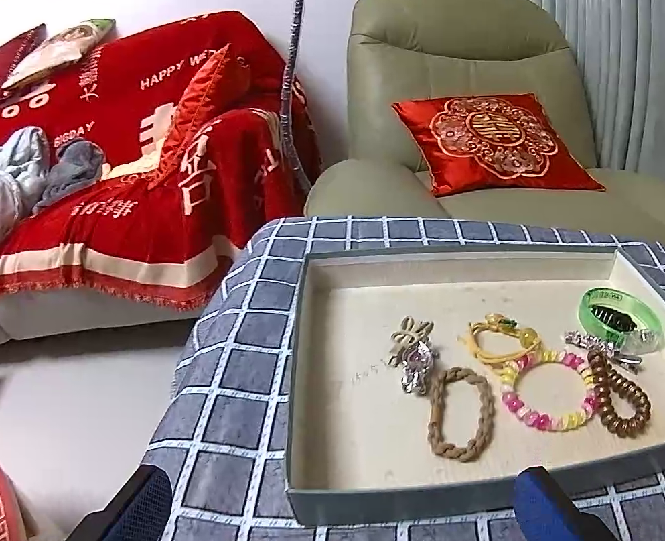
- pixel 663,267 or pixel 134,49 nearer to camera
- That's pixel 663,267.
- Guess how far pixel 639,177 is from the lens.
- I'd say 86.7 centimetres.
- What's the straight distance from pixel 13,510 over to pixel 54,93?
- They're about 151.6 centimetres apart.
- Distance of pixel 13,510 from the lens?
- Pixel 13,510 sits about 35.4 centimetres away.
- What distance separates pixel 459,276 from the camera?
- 33.7 centimetres from the camera.
